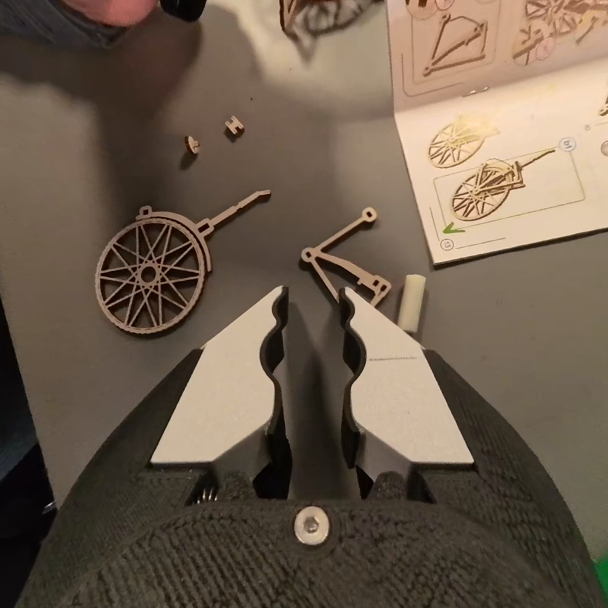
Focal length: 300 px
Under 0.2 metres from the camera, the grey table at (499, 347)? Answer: yes
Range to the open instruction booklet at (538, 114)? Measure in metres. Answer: about 0.154 metres
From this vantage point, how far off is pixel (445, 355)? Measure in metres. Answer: about 0.142 metres
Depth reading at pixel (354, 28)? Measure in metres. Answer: about 0.182 metres
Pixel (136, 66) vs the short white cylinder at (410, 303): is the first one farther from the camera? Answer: yes
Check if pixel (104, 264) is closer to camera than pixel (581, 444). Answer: no
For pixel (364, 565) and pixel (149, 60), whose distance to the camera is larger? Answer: pixel (149, 60)
